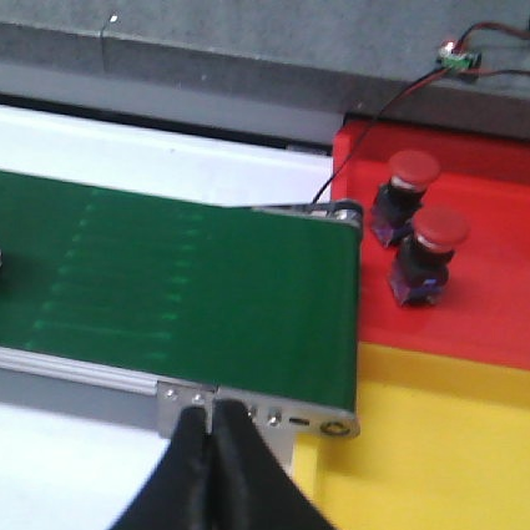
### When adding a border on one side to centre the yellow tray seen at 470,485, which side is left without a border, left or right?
Left.

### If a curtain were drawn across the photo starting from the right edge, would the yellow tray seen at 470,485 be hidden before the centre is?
Yes.

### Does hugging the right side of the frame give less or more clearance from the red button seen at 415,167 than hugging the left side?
Less.

